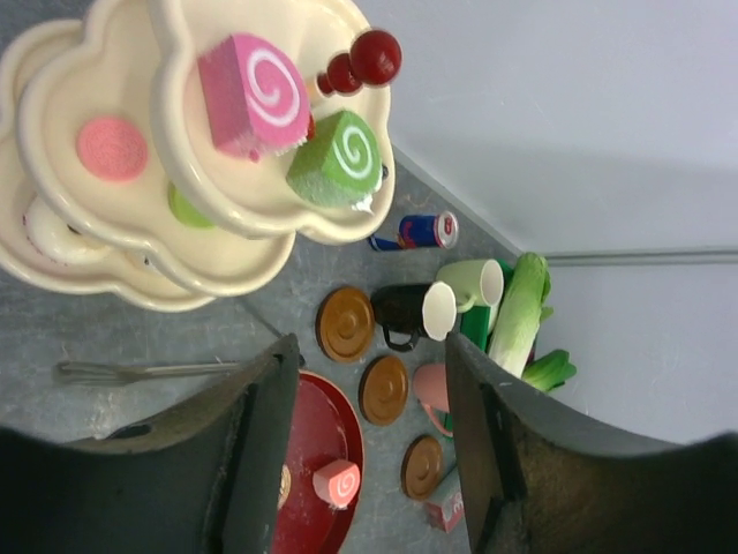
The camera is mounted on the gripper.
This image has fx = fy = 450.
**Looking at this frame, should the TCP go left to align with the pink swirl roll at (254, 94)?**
Yes

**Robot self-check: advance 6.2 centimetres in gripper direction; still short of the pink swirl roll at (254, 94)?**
Yes

